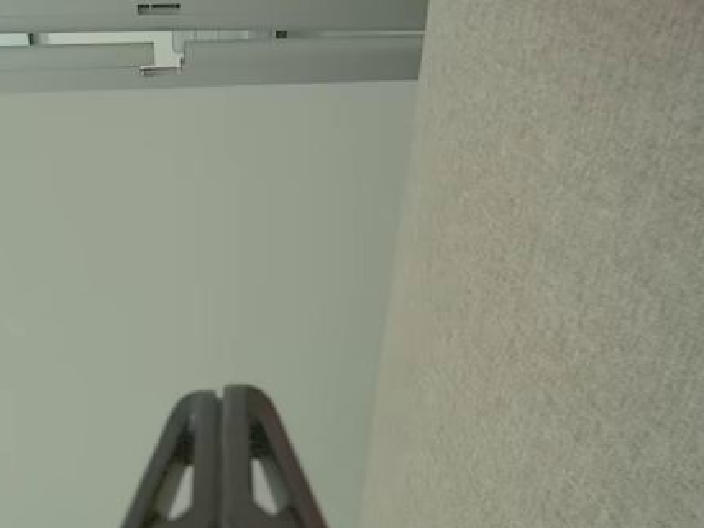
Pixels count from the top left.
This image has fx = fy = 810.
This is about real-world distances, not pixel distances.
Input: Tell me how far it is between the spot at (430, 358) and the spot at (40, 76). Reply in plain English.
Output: The spot at (430, 358) and the spot at (40, 76) sit about 17.4 in from each other.
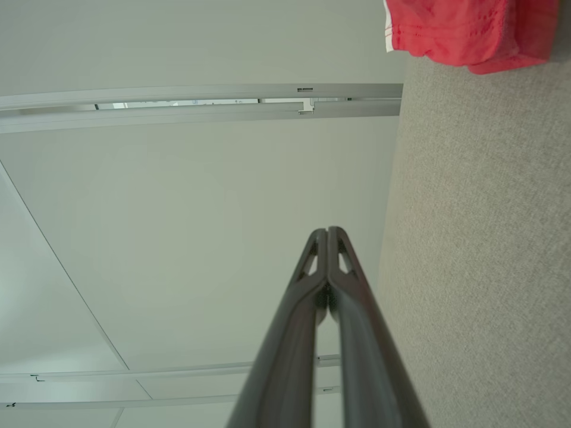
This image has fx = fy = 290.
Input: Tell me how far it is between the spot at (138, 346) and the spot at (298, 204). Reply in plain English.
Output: The spot at (138, 346) and the spot at (298, 204) sit about 31.4 in from each other.
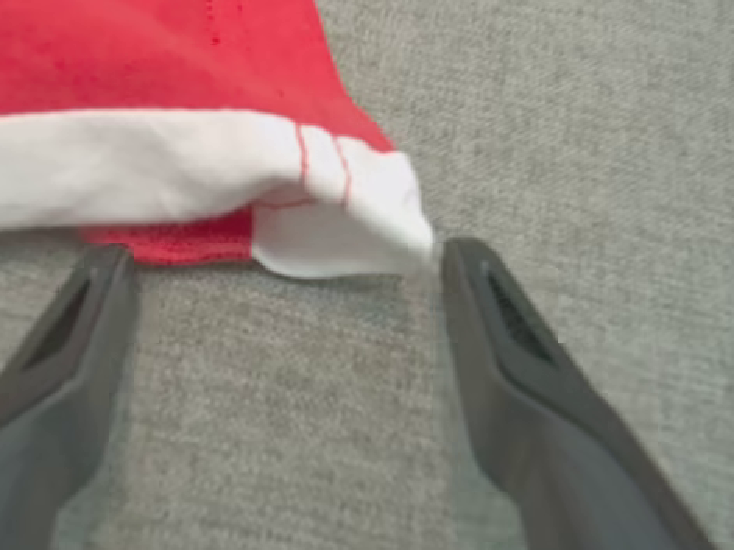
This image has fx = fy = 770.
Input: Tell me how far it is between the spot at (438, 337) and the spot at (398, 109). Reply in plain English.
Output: The spot at (438, 337) and the spot at (398, 109) sit about 1.5 in from each other.
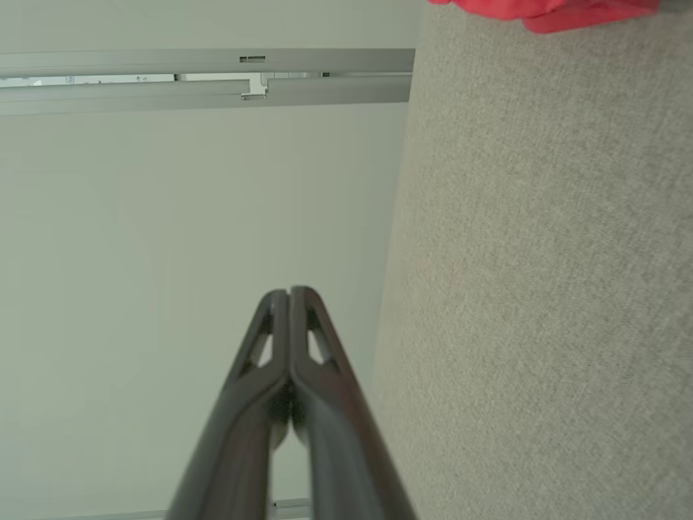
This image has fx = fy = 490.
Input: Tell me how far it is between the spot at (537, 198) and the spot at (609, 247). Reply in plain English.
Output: The spot at (537, 198) and the spot at (609, 247) sit about 1.8 in from each other.
